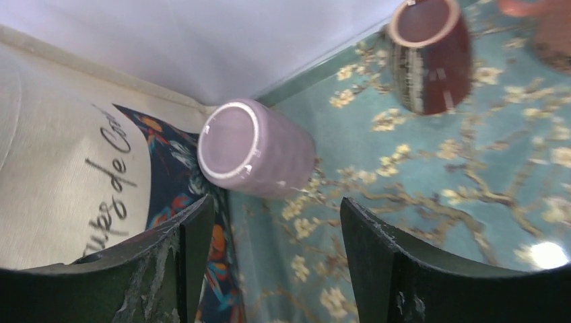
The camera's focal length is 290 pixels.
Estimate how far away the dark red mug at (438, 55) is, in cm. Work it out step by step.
Real size ≈ 5.6 cm
Edge pixels: (389, 59), (471, 53)
Size in the image = √((471 − 389)² + (59 − 53)²) = 82 px
Distance from the camera = focal length × real size ÷ size in the image = 290 × 5.6 ÷ 82 = 19.8 cm
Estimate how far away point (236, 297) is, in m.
0.282
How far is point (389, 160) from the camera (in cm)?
26.7
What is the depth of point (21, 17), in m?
0.247
